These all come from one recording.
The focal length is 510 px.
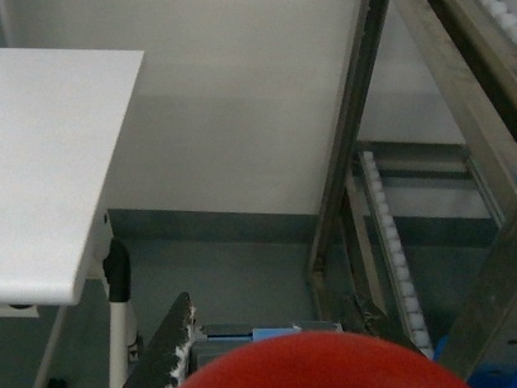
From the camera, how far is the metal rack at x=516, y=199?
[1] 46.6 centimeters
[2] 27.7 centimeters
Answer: 1
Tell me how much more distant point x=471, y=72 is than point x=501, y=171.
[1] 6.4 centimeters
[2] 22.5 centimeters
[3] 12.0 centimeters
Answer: 3
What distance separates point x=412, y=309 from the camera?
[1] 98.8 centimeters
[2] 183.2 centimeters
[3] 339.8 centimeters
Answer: 1
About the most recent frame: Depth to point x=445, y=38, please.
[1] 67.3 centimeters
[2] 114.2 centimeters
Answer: 1
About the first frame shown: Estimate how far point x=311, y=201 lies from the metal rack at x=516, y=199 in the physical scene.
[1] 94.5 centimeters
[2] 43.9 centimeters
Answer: 1
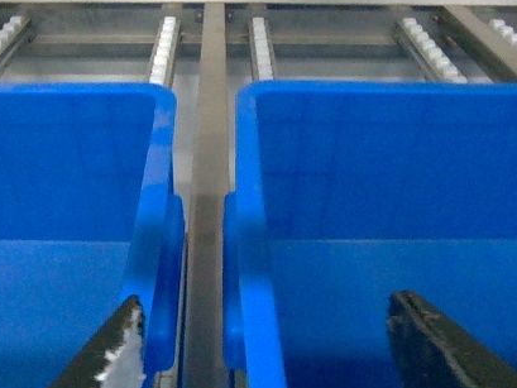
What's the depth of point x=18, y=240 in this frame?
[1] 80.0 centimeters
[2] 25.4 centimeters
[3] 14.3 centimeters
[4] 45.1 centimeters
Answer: 4
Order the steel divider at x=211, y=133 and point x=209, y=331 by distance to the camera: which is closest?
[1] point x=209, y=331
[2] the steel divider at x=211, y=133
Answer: 1
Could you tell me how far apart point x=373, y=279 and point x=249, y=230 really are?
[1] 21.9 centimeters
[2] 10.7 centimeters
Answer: 1
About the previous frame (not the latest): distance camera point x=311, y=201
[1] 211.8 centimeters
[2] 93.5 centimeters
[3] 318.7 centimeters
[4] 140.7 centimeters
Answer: 4
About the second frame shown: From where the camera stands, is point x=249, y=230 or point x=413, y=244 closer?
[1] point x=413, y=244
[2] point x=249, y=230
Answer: 2
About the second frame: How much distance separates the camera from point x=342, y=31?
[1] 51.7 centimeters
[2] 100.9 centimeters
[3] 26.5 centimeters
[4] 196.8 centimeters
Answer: 2
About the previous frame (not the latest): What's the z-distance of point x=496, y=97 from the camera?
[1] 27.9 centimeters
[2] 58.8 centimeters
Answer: 2
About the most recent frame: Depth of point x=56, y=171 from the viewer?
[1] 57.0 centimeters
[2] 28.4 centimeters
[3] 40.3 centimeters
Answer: 3
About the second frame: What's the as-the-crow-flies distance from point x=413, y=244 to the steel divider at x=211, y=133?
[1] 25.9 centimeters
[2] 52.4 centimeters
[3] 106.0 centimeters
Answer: 1
